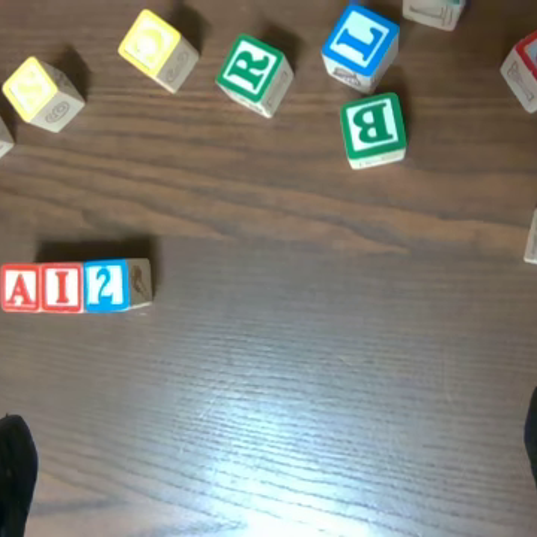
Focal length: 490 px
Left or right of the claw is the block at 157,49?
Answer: left
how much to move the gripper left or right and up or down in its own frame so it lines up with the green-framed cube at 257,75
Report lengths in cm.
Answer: left by 0.5, up by 5.7
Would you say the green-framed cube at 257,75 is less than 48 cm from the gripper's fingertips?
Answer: yep
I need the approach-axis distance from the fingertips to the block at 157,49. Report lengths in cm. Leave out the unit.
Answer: 22.9
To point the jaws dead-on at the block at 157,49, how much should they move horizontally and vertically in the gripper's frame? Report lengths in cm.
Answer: left by 6.2, up by 6.9
